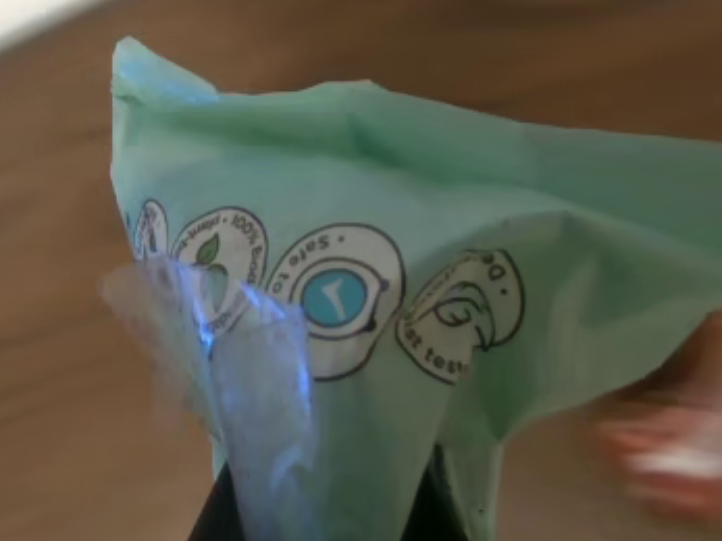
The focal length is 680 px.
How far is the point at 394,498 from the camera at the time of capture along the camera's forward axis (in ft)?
0.219

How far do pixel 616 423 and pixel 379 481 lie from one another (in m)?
0.213

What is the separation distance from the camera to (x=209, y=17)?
0.892 ft

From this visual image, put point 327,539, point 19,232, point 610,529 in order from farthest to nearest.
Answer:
point 19,232 > point 610,529 > point 327,539

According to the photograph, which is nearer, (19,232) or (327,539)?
(327,539)

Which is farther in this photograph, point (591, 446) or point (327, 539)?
point (591, 446)

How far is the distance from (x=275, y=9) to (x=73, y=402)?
18.2 centimetres

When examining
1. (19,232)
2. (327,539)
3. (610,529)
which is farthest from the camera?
(19,232)

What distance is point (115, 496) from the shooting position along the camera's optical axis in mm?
269

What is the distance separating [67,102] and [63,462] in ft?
0.495

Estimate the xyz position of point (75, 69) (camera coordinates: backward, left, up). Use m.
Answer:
(-0.276, 0.121, 0.086)

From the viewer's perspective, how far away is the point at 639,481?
0.833 feet

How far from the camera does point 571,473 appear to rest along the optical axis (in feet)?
0.838

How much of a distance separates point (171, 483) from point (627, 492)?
0.565ft

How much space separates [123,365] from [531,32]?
20.8 centimetres

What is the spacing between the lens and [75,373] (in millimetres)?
272

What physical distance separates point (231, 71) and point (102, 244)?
8.9cm

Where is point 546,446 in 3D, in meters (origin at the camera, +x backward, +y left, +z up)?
(-0.256, -0.068, -0.065)

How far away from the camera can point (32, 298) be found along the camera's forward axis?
27.4 centimetres

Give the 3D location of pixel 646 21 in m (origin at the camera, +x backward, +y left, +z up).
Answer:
(-0.259, -0.106, 0.093)

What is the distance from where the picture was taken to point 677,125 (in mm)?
257

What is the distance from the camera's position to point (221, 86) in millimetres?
270
